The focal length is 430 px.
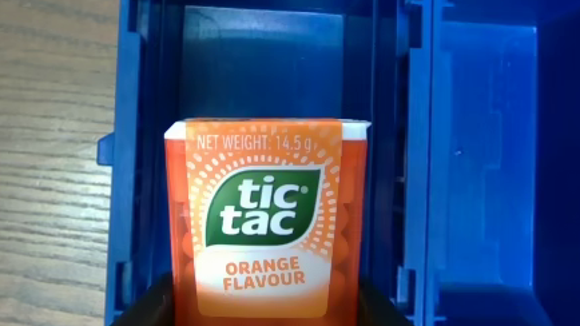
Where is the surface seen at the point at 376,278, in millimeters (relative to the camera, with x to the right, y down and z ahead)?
(31, 41, 161)

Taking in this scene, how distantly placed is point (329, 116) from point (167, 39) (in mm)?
88

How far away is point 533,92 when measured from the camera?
0.23 m

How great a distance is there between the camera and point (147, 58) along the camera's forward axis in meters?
0.14

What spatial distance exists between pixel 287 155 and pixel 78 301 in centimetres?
17.1

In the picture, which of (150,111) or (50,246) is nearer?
(150,111)

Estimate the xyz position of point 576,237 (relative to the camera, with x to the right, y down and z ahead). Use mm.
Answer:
(126, 32, 202)

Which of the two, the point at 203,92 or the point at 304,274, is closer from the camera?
the point at 304,274

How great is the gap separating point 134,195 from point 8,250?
11.3cm

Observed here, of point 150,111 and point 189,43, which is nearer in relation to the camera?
point 150,111

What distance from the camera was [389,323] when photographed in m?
0.08

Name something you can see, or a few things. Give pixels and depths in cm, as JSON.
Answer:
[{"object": "orange candy box", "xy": [266, 249], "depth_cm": 8.0}]

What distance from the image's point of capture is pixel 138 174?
13.1 cm

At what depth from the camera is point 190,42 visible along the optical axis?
207mm

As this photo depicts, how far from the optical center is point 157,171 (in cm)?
15.5

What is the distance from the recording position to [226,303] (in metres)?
0.08

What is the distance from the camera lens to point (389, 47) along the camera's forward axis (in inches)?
6.20

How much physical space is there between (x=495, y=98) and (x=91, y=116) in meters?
0.20
